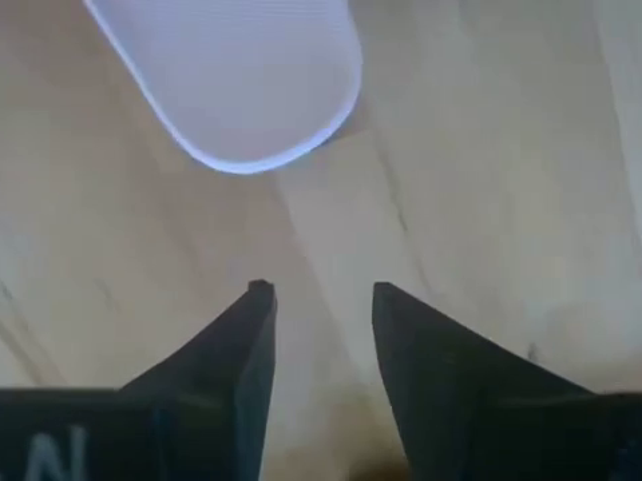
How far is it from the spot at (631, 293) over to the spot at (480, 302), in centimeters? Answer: ~6.9 cm
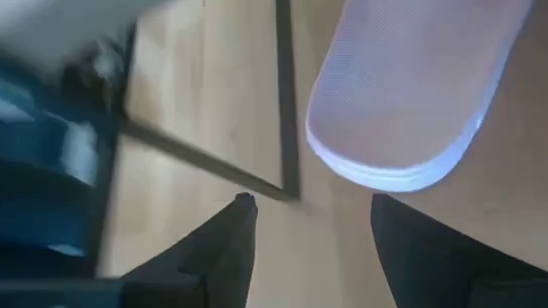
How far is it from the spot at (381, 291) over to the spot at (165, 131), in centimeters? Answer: ~21.2 cm
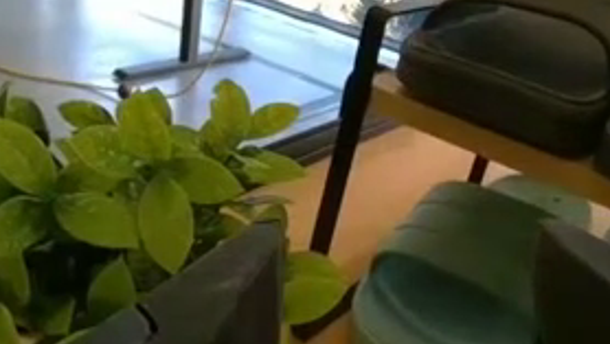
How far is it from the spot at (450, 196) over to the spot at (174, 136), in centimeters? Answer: ~24.7 cm
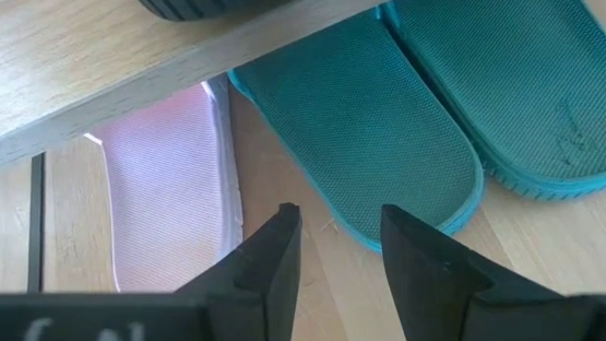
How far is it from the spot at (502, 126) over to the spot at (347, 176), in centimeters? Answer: ~8.5 cm
